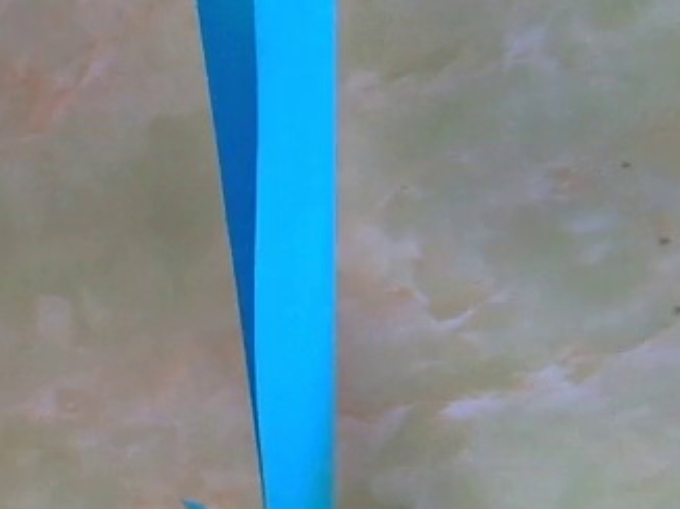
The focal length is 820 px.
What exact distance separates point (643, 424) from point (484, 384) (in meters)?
0.042

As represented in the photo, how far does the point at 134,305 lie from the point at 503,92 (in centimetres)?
12.3

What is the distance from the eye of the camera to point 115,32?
0.813 ft

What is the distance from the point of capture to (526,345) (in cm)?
22.6

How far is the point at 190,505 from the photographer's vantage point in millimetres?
231

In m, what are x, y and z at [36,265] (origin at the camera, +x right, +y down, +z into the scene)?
(-0.094, 0.003, 0.243)

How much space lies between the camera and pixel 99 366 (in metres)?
0.238

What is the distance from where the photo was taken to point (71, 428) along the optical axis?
23.7 cm

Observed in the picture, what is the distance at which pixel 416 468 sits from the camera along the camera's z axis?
22.6cm

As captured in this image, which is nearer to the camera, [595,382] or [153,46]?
[595,382]

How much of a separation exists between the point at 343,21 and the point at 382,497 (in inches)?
5.38

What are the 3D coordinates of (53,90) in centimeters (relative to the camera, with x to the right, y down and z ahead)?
(-9.0, -5.1, 24.8)

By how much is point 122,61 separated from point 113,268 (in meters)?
0.064

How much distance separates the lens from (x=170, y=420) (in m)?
0.234

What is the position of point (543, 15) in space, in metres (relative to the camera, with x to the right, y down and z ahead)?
(0.056, -0.067, 0.235)

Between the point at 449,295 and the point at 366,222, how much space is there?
0.031 metres

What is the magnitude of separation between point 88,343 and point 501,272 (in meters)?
0.122

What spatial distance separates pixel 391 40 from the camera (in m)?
0.239

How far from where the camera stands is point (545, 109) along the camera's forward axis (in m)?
0.232
